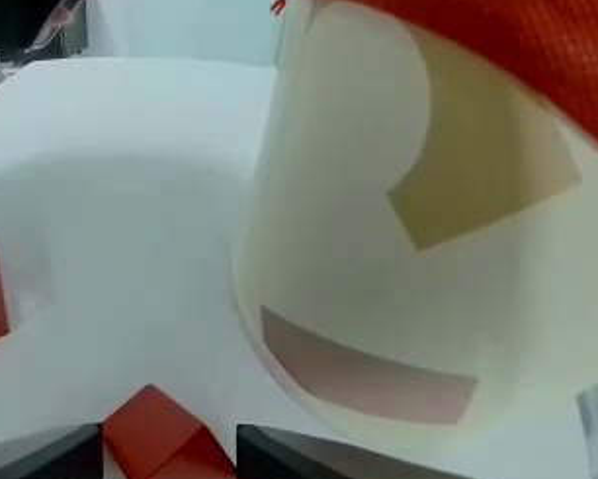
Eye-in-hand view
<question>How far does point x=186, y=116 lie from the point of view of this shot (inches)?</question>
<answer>Approx. 10.4 in.</answer>
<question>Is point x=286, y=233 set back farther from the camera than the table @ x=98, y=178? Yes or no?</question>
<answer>No.</answer>
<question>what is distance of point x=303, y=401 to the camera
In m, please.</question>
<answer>Approx. 0.119 m.</answer>
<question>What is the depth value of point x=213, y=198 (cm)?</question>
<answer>Approx. 19.2 cm.</answer>
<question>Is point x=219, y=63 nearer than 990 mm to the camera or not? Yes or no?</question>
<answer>Yes.</answer>
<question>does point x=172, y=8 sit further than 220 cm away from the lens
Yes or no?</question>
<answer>No.</answer>
